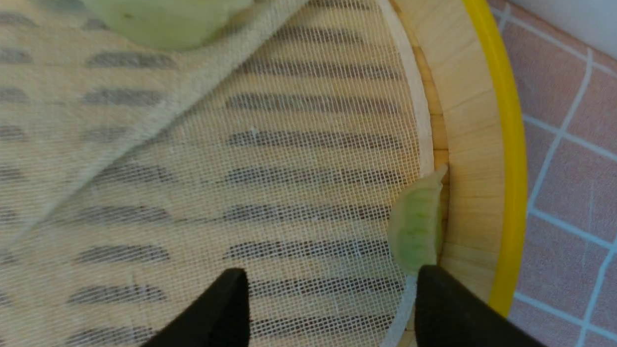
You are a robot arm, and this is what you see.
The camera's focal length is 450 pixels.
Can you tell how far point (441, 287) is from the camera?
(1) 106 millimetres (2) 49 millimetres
1
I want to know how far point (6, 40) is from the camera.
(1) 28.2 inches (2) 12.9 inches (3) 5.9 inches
3
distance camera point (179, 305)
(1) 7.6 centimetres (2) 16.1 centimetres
2
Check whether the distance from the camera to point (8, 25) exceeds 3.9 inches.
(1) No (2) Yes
2
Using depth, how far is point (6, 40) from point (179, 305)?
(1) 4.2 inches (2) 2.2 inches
1
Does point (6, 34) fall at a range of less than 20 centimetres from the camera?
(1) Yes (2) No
1
